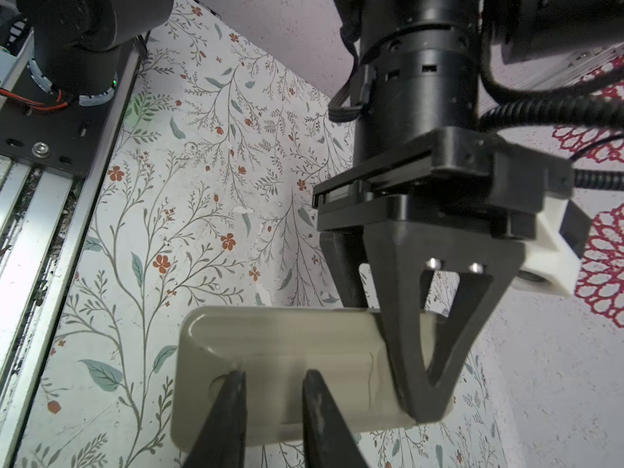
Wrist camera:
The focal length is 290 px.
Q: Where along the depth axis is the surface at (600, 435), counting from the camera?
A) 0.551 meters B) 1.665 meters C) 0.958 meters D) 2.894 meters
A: A)
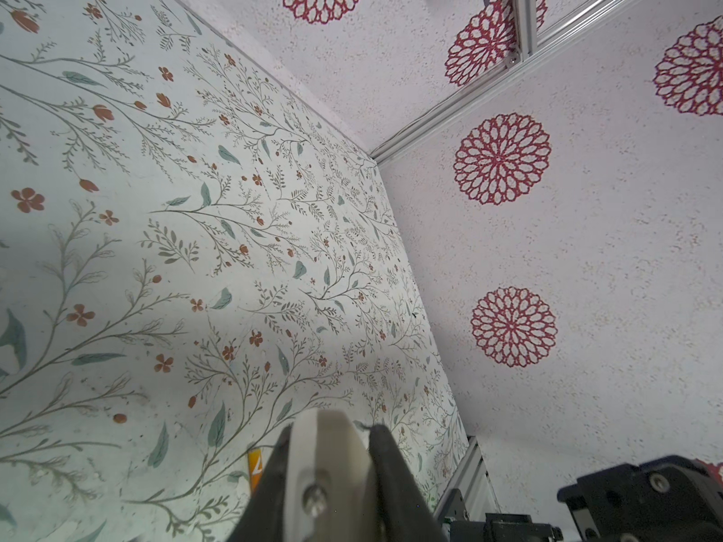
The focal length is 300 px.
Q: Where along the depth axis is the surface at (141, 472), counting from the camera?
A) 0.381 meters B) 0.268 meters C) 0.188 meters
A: C)
